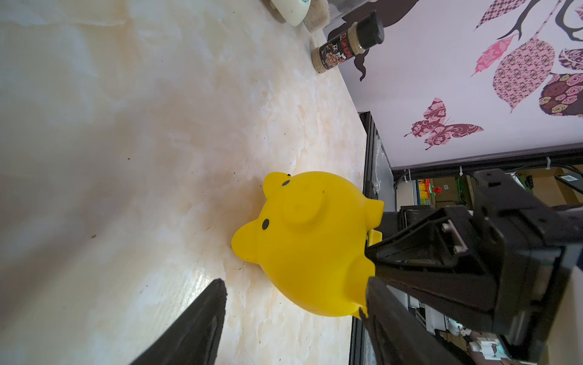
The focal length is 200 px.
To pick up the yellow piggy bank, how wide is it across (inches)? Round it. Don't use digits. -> Four inches.
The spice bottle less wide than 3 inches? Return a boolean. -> True
